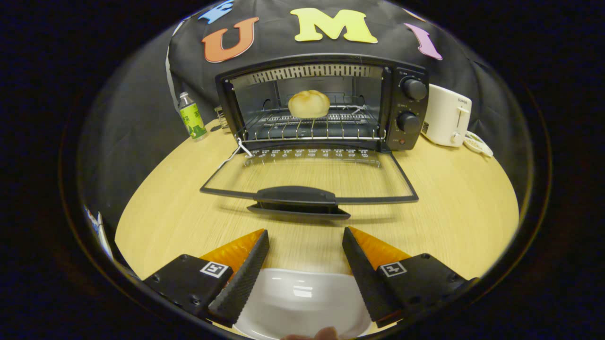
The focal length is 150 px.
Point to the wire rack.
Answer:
(312, 126)

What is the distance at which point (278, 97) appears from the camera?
379mm

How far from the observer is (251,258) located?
0.091 meters

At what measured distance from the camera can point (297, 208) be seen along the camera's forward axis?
150 mm

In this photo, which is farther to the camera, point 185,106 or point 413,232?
point 185,106

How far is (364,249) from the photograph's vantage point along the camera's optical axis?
0.101 m

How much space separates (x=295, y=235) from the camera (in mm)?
160

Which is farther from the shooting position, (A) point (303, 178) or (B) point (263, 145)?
(B) point (263, 145)

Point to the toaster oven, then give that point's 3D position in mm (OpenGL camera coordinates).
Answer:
(326,101), at (33, 139, -223)

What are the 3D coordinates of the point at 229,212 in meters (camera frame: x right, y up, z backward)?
(-0.104, -0.057, -0.189)

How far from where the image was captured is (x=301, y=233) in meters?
0.162

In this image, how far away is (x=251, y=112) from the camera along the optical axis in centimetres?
27.4

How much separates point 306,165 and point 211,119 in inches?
27.56

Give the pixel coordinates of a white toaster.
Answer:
[446,115]

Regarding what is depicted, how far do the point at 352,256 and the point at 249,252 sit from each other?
0.082 m

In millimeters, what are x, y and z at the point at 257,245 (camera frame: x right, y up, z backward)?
(-39, -65, -110)

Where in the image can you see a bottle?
(191,116)

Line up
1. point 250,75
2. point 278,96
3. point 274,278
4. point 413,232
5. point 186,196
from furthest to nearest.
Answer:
1. point 278,96
2. point 186,196
3. point 250,75
4. point 413,232
5. point 274,278

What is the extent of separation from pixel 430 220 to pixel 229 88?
37.3 centimetres

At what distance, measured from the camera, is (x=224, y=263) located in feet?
0.252

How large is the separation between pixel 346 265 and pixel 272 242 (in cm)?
8.5
